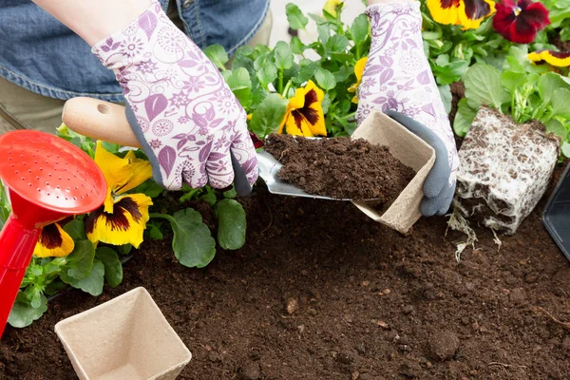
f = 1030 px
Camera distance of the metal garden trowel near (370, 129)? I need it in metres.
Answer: 0.806 m
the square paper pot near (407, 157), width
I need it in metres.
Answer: 0.088 m
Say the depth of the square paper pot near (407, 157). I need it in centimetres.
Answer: 80.4 cm
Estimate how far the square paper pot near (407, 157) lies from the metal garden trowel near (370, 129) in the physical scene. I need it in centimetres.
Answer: 3.5 cm
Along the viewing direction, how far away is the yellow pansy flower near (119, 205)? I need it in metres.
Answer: 0.758 m
